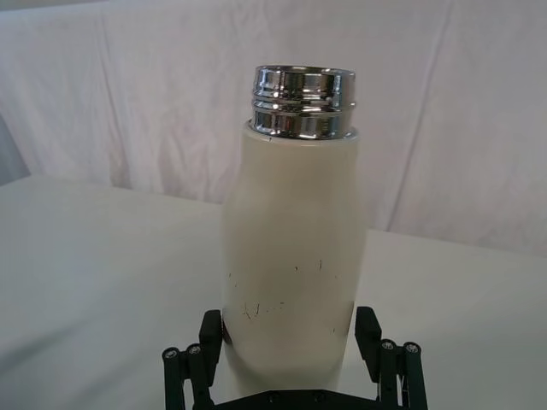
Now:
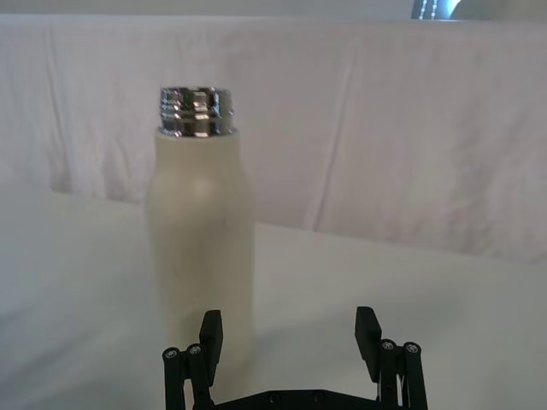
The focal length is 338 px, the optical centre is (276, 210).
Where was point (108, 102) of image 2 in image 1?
[162, 91]
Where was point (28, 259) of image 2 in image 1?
[85, 263]
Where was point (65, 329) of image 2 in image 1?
[116, 351]
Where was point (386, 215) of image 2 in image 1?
[480, 214]
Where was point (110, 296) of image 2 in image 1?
[164, 312]
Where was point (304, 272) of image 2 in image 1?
[382, 287]
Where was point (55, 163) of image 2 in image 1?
[114, 156]
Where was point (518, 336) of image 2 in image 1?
out of view
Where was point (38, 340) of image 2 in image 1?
[89, 364]
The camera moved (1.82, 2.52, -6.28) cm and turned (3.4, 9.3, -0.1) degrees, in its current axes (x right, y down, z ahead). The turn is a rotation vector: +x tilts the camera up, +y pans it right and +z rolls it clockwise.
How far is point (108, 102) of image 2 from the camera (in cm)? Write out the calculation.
In image 1: (162, 91)
Lens distortion: small
Without the rotation = (162, 91) rotated by (-3.4, -9.3, 0.1) degrees = (100, 105)
Shift in x = 100 - 108 = -8 px, too small to triangulate
Depth by eye ~ 61.2 cm
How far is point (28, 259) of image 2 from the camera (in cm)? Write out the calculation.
In image 1: (85, 263)
Lens distortion: small
Without the rotation = (85, 263) rotated by (-3.4, -9.3, 0.1) degrees = (1, 291)
Shift in y = 291 - 259 = 32 px
Pixels from centre = 291 - 210 = 81 px
Depth = (focal length * move down - pixels from centre * move ahead) / shift = (338 * 2.52 - 81 * (-6.28)) / 32 = (851.76 - (-508.68)) / 32 = 1360.44 / 32 = 42.5 cm
